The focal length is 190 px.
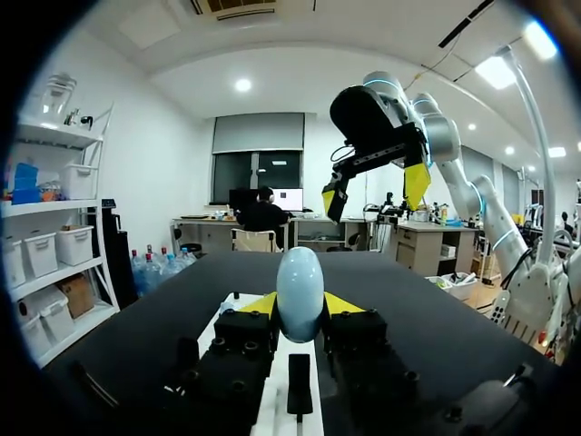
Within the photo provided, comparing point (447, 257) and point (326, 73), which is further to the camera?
point (326, 73)

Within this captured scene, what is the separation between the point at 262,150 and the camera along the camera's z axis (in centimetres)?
284.9

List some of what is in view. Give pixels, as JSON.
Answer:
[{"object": "case", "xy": [300, 292]}]

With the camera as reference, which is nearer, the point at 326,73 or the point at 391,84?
the point at 391,84

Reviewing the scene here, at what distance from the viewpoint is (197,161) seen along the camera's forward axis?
280.1cm

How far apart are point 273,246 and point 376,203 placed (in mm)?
1788

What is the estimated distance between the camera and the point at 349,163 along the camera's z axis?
24.5 cm

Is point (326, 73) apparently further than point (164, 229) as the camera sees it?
No

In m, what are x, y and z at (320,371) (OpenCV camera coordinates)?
(0.025, 0.173, 0.170)

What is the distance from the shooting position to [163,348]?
0.543 feet

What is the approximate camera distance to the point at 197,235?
268.4cm

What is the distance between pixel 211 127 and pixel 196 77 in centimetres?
129.1

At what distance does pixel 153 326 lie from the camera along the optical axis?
0.20 metres

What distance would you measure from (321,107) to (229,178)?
6.105 feet

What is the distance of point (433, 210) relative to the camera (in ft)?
6.88

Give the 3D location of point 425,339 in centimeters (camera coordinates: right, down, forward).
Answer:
(18.7, 17.5, 19.8)

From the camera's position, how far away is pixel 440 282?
4.348 ft

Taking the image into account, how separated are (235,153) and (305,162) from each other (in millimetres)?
1167
